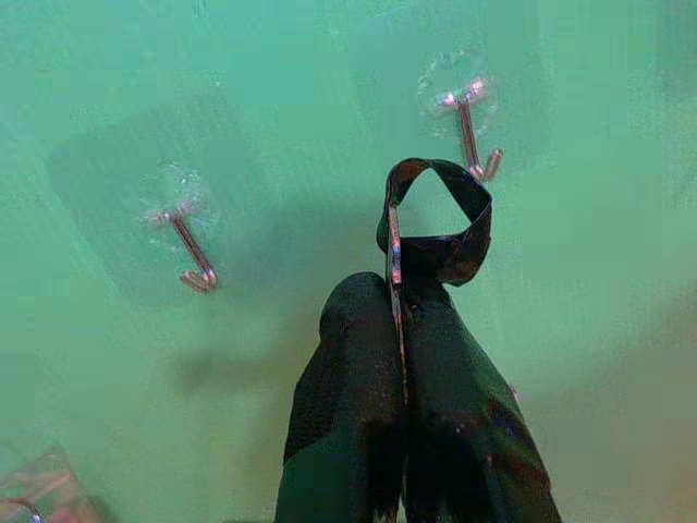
Give the pixel coordinates of a small metal hook. Write "can't see it" for anything that's not in the picture.
Answer:
column 468, row 126
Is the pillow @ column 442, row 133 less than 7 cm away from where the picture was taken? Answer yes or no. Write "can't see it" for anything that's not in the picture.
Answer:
can't see it
How much distance lies between the point at column 147, row 231 and the point at column 48, row 299, point to point?
Answer:
Best guess: 3.7 cm.
